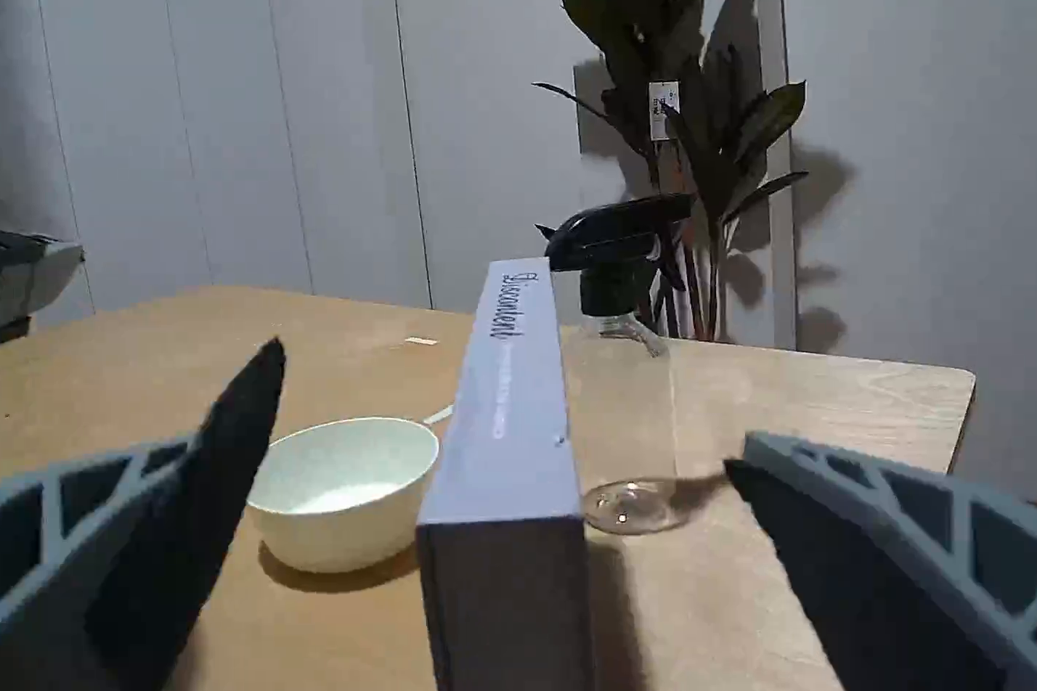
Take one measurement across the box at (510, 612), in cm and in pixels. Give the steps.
Real span ≈ 3.1 cm
Edges: (426, 619), (589, 607)
Apparent span = sqrt((589 - 426)^2 + (619 - 607)^2) = 163 px
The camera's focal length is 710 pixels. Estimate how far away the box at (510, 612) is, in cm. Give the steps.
Distance = focal length * real span / apparent span = 710 * 3.1 / 163 = 13.5 cm
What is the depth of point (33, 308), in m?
0.250
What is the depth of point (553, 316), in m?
0.250
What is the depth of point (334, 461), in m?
0.455
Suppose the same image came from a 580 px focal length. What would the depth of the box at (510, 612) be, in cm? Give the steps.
Distance = focal length * real span / apparent span = 580 * 3.1 / 163 = 11.0 cm
